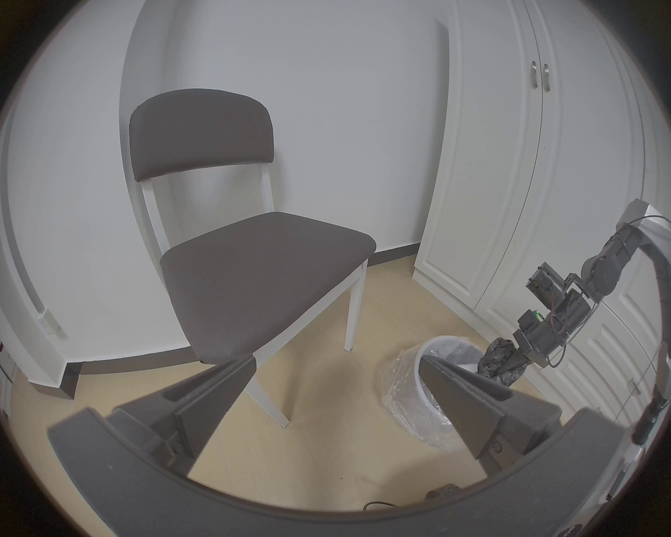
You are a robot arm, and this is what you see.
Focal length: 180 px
Relative to the camera, pixel <325, 142> sits at a depth of 627mm.
Out of pixel <356, 289> and pixel <417, 340>, the one further from the camera is pixel <417, 340>.
Pixel <420, 214> lies at roughly 1086mm from the camera.
The estimated depth of pixel <412, 157> from the camera is 831mm.
Along the camera's viewing axis, pixel <446, 237> is 747mm out.
Relative to the camera, pixel <308, 295> sits at a depth of 243mm.
